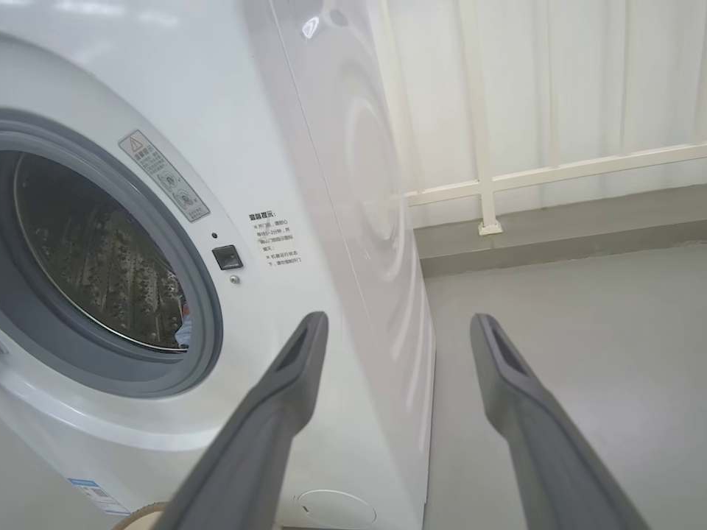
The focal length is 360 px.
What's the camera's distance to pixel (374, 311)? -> 16.0 in
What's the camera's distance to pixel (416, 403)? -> 21.3 in
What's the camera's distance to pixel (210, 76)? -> 10.1 in
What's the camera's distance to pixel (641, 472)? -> 18.3 in
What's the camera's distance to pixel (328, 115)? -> 13.7 in
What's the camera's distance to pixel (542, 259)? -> 41.6 in
